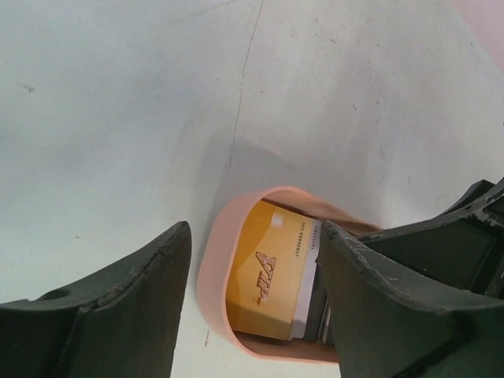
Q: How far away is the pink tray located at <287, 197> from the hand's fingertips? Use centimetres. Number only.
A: 7.8
